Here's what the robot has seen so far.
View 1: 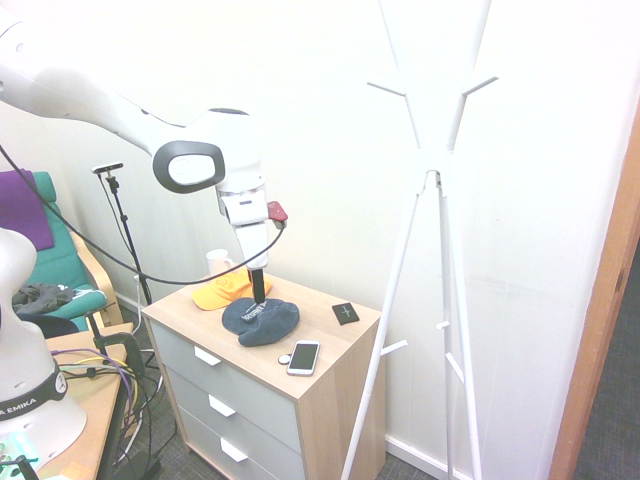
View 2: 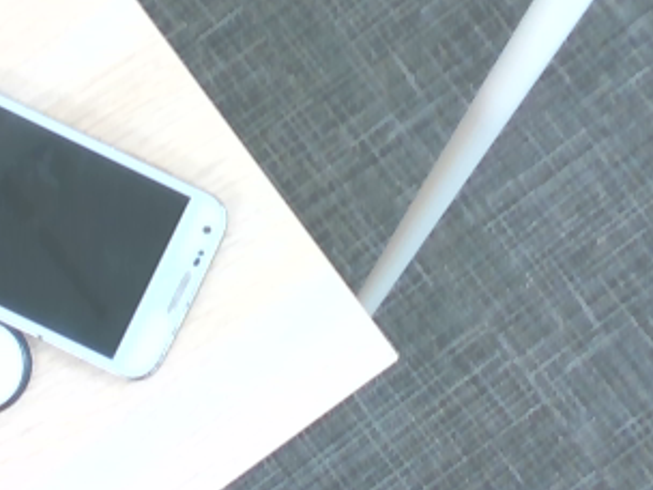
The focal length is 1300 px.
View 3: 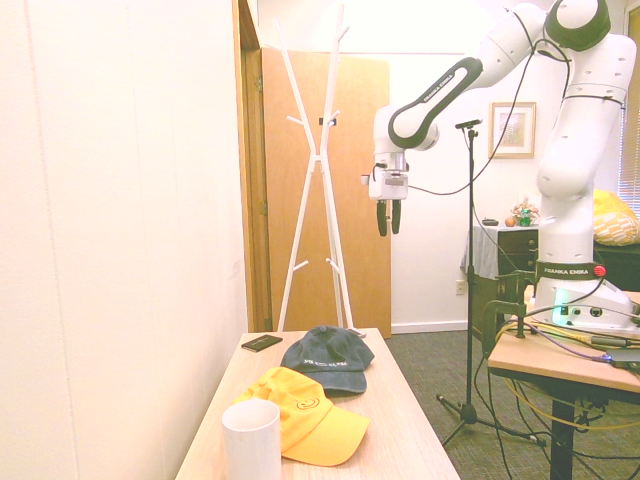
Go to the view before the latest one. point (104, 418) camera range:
43 cm.
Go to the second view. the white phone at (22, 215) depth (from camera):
43 cm.
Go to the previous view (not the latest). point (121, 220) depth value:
43 cm.
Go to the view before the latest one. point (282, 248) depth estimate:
44 cm.
